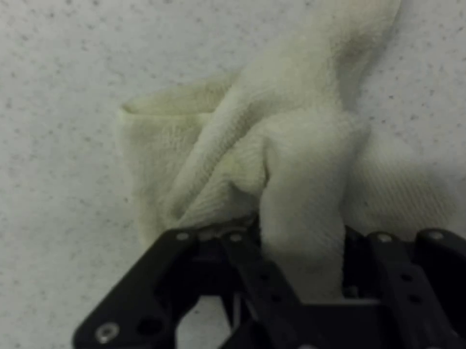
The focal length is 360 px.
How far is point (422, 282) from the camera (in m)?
0.09
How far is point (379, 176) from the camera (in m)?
0.14
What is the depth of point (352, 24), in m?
0.14
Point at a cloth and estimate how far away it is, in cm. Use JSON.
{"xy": [245, 142], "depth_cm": 13.6}
